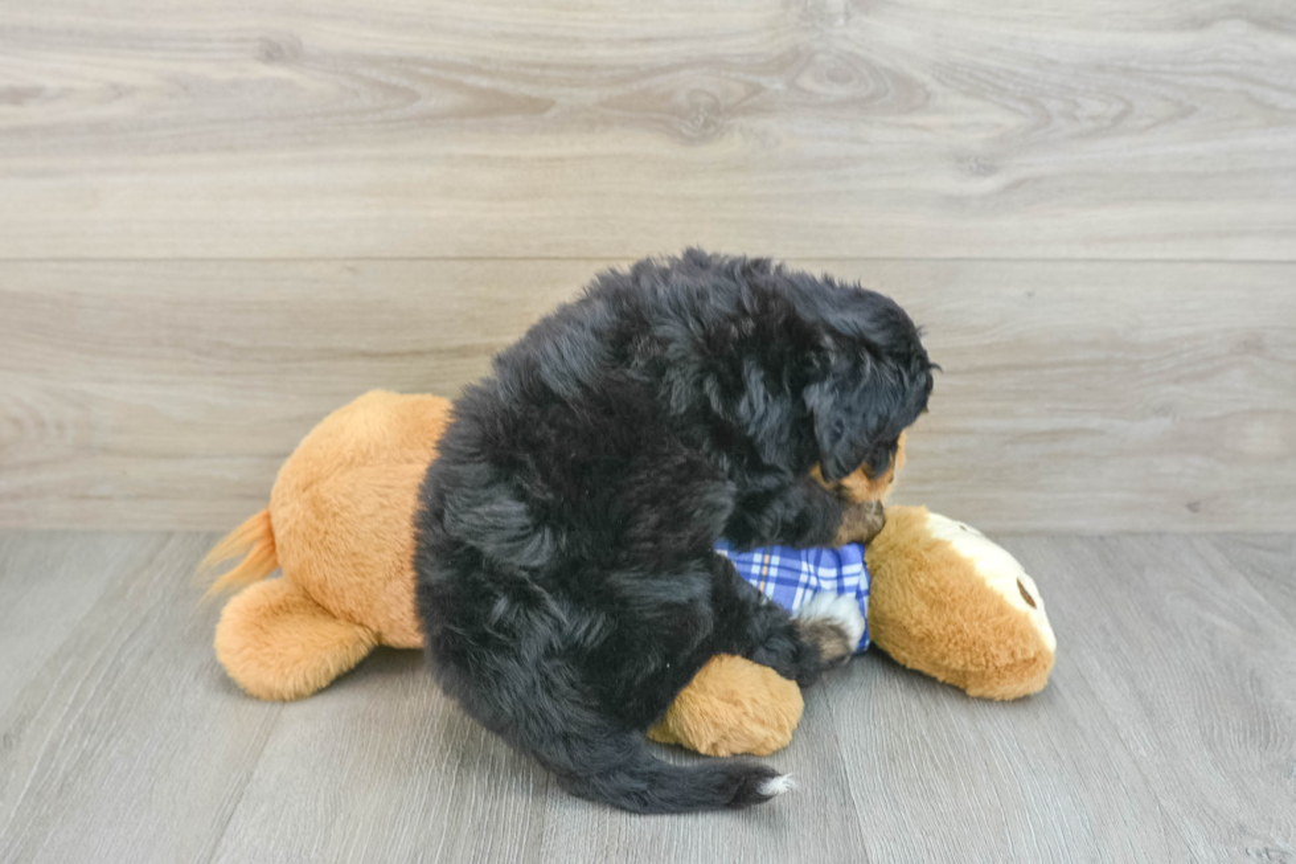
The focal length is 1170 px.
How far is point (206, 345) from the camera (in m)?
0.778
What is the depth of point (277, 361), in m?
0.781
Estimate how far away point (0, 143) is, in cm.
73.5
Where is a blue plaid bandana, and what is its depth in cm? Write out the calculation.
Location: (804, 574)
Edges: (716, 551), (868, 588)
Apparent span = √((868 - 716)² + (588 - 551)²) = 156 px
Real span ≈ 8.2 cm
Depth = focal length · real span / apparent span = 1170 · 8.2 / 156 = 61.5 cm
